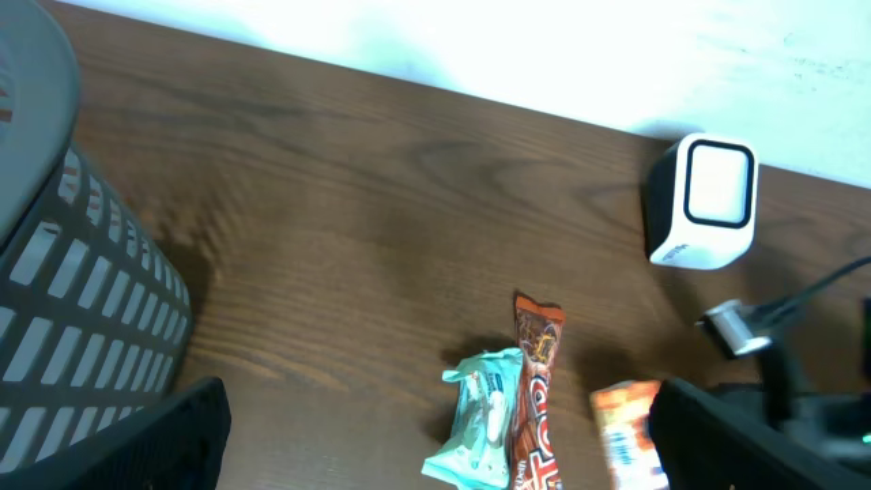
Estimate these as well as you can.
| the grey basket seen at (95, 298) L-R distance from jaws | 176 mm left |
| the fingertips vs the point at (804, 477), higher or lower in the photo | higher |
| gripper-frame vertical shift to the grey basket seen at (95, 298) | 52 mm down |
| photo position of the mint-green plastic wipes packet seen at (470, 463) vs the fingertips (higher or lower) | lower |
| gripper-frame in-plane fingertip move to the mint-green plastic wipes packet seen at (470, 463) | 25 mm right, then 235 mm down |
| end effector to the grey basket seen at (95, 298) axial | 120 mm |
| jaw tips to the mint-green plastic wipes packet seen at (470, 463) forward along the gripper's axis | 166 mm |
